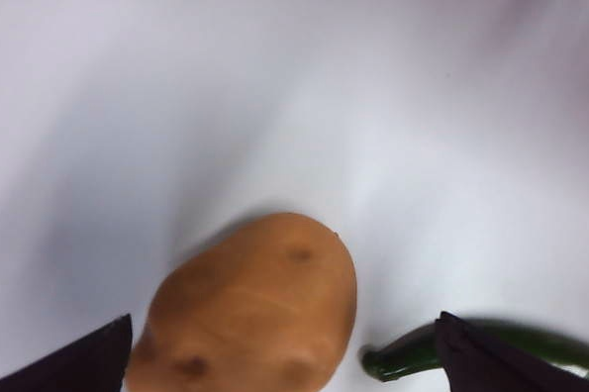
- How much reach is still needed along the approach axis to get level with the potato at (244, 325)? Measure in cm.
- 0.9 cm
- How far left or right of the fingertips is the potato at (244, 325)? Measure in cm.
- left: 1.3 cm
